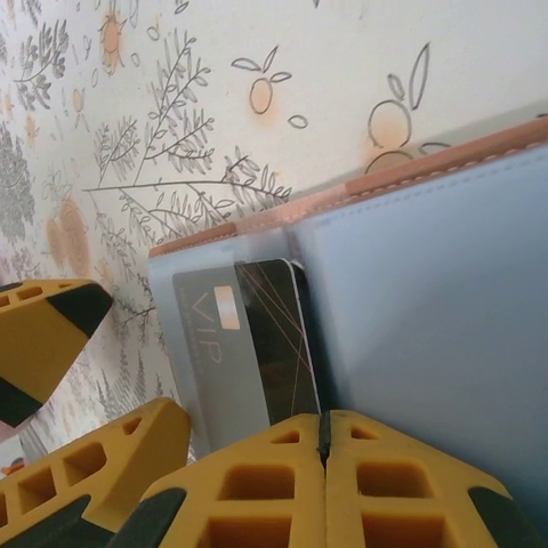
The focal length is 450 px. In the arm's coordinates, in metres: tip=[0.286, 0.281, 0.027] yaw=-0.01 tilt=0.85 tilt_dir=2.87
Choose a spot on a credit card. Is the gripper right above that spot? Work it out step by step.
Credit card: at (249, 343)
Going straight down, the gripper lands at: (369, 412)
Gap right in the image ≈ -0.026 m
Gap up in the image ≈ 0.013 m
Image right, in the arm's axes = (cos(yaw), sin(yaw)) = (cos(-0.01), sin(-0.01)) = (1.000, -0.010)
Image up, in the arm's axes = (-sin(yaw), cos(yaw)) = (0.010, 1.000)
Move = gap right × image right + gap up × image up = -0.026 × (1.000, -0.010) + 0.013 × (0.010, 1.000) = (-0.026, 0.013) m
Target = tip + move = (0.286, 0.281) + (-0.026, 0.013) = (0.260, 0.294) m
Length of the move = √((-0.026)² + 0.013²) = 0.029 m
Lined up (within 0.02 m)? 0.029 ≥ 0.02, so no
